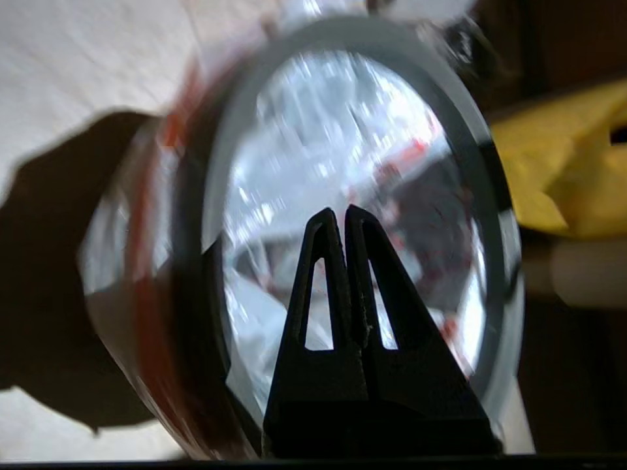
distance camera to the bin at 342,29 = 0.190 m
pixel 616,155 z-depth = 0.653 m
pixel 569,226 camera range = 0.772 m
